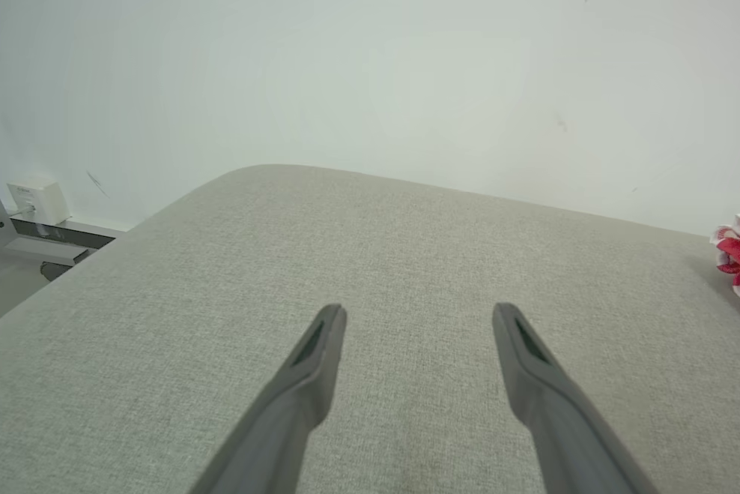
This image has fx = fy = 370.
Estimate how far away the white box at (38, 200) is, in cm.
80.2
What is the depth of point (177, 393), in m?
0.194
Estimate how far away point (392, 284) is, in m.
0.275
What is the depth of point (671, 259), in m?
0.364
